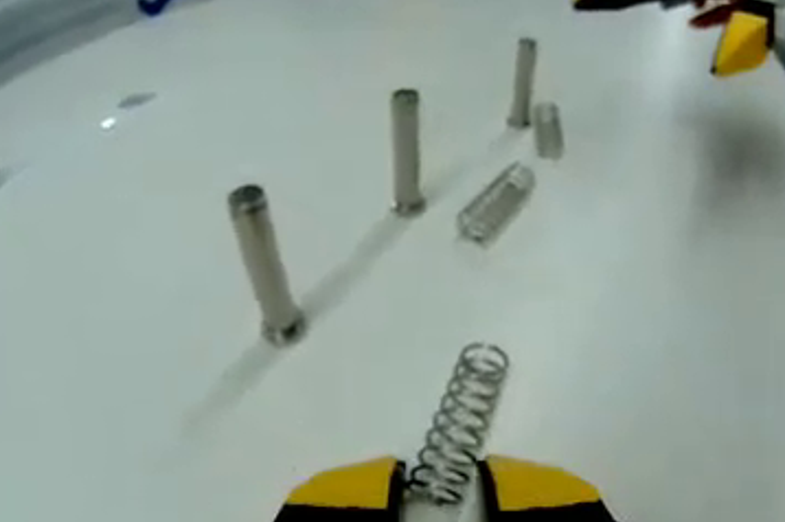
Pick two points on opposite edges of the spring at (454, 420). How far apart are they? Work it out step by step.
Actual size ≈ 1.6 cm
Edge pixels: (434, 412), (485, 434)
Size in the image = √((485 − 434)² + (434 − 412)²) = 56 px
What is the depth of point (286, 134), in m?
0.289
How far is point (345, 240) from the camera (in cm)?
20.4
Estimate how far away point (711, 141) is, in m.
0.301
